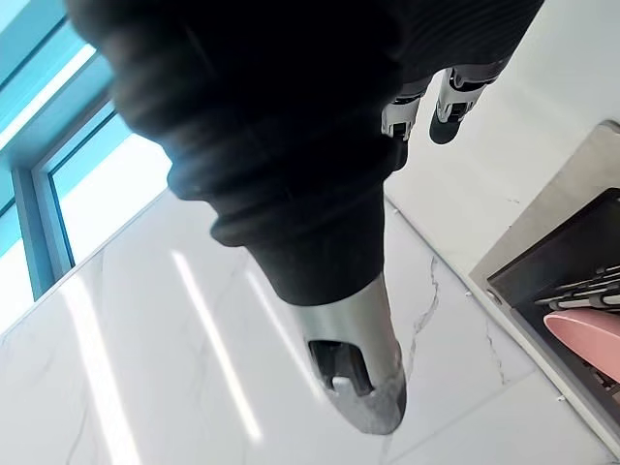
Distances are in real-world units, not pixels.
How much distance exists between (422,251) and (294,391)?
0.381m

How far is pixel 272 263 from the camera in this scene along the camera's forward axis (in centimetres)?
6.0

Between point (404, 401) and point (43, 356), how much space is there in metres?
0.962

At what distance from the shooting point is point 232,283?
2.147 ft

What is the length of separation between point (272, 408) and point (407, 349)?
0.282 metres

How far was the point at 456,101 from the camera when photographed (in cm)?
14.7

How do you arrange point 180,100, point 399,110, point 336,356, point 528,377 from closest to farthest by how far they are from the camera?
point 180,100 → point 336,356 → point 399,110 → point 528,377

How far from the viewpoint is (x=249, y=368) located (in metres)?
0.590

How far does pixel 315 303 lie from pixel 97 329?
83.6 cm

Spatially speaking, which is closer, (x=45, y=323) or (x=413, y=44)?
(x=413, y=44)

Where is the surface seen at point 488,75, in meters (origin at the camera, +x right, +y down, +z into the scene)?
(0.070, -0.064, 0.112)

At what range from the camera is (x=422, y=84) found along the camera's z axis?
11.0 centimetres

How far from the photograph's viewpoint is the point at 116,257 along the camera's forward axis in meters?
0.754

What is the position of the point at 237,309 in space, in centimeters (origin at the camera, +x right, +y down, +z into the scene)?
(-14.4, 14.3, 63.5)

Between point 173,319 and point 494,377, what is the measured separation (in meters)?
0.648

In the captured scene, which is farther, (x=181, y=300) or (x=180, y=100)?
(x=181, y=300)

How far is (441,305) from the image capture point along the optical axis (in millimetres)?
568

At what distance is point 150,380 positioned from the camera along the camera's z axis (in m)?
0.634

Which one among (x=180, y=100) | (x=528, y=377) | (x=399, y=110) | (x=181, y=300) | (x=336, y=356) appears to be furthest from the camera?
(x=181, y=300)

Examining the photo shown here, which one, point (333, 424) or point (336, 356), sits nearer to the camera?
point (336, 356)

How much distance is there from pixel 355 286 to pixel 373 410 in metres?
0.038

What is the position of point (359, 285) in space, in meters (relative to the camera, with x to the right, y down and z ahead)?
(0.012, 0.009, 0.063)

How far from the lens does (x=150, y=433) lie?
60.0cm
